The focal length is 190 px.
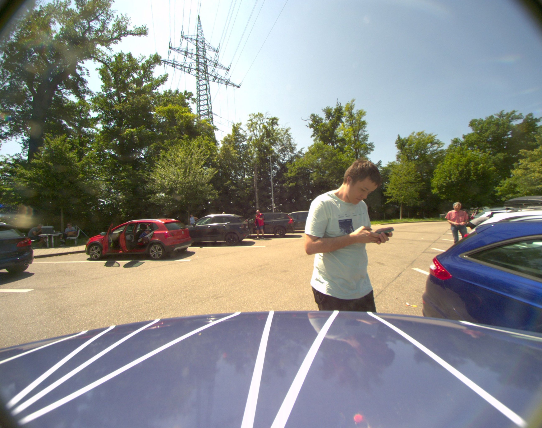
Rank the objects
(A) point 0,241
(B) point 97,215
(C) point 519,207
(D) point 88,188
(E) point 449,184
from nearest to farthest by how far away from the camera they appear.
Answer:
(A) point 0,241
(C) point 519,207
(D) point 88,188
(B) point 97,215
(E) point 449,184

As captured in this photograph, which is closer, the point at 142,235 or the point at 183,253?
the point at 142,235

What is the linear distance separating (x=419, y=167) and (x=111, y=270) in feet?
152

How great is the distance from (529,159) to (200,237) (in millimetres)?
24210

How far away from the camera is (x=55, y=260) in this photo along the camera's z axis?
25.9 feet

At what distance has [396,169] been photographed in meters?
26.9

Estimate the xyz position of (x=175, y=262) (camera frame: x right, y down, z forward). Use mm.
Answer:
(-3576, 1703, 7058)

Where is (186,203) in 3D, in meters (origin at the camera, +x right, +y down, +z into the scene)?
(-7.79, -1.12, 17.36)

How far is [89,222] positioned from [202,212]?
10.6 metres

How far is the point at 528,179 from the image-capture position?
15.1m

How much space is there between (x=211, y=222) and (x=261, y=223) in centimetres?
324

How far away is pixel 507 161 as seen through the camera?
45583 mm

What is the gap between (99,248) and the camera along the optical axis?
23.0 feet

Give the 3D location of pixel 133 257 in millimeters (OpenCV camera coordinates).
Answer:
(-4992, 1477, 6866)

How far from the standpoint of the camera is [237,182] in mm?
25088

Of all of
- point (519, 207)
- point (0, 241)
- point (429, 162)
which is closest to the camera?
point (0, 241)

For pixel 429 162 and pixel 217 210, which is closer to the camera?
pixel 217 210

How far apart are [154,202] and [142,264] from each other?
11.8 metres

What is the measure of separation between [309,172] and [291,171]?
504cm

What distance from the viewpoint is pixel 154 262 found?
22.2 ft

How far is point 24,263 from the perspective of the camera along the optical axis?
5.36 meters

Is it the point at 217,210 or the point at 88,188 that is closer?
the point at 88,188

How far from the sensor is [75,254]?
862 cm
